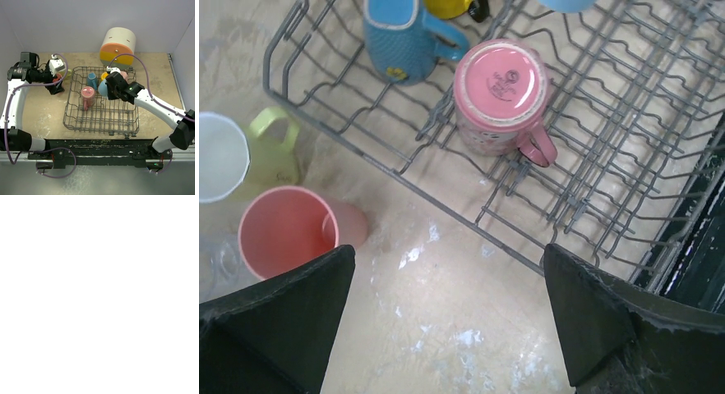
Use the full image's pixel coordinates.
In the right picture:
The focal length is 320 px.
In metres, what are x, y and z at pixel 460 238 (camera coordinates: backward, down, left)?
(-0.397, 0.048, 0.008)

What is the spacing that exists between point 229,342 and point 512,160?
1.145 ft

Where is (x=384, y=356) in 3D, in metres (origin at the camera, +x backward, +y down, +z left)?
(-0.392, 0.194, 0.100)

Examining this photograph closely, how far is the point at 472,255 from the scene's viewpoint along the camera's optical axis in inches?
15.60

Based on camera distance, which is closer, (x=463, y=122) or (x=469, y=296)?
(x=463, y=122)

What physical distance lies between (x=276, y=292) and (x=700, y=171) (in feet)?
1.554

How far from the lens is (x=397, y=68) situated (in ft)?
1.157

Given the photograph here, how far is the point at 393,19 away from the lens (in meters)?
0.295

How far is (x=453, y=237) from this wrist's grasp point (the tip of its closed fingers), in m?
0.250

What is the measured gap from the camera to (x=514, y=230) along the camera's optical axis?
1.247 ft

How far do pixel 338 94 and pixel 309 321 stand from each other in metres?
0.363

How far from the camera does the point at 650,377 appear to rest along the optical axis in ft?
0.216

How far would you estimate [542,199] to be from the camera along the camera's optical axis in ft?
1.305

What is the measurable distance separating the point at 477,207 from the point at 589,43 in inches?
9.97

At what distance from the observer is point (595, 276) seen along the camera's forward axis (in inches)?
4.00

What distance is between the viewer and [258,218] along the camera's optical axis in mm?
284

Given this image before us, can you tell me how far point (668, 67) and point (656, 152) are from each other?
0.359 feet

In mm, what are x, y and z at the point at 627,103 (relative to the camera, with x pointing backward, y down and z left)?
(-400, -121, -203)

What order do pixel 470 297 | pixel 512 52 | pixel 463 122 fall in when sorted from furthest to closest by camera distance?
pixel 470 297
pixel 463 122
pixel 512 52

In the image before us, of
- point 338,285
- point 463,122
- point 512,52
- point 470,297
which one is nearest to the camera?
point 338,285

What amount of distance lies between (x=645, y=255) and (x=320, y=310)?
0.396 m

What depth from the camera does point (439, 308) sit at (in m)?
0.394

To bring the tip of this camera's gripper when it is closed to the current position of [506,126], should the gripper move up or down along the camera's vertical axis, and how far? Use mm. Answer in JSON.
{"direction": "up", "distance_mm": 88}

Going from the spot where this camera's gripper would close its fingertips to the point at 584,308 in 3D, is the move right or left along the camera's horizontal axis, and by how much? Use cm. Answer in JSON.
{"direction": "right", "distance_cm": 4.5}

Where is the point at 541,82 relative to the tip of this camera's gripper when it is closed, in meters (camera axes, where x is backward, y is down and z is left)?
(-0.129, -0.127, -0.074)

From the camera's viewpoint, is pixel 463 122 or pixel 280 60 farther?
pixel 280 60

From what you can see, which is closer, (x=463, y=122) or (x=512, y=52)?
(x=512, y=52)
